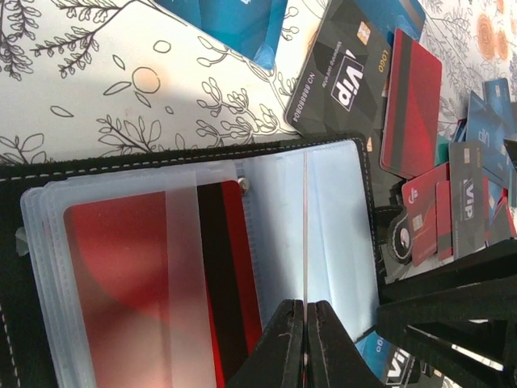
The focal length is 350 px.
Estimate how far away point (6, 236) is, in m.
0.087
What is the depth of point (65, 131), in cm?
10.1
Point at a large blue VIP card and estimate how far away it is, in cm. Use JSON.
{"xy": [487, 131], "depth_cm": 29.4}
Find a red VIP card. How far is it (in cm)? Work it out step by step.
Pixel: (410, 127)
Edge pixels: (405, 178), (420, 45)
Size in the image = sqrt((420 - 405)^2 + (178 - 45)^2) = 134 px
Physical size ≈ 8.8 cm
Depth = focal length * physical size / size in the image = 350 * 8.8 / 134 = 23.0 cm
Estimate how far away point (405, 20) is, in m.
0.221
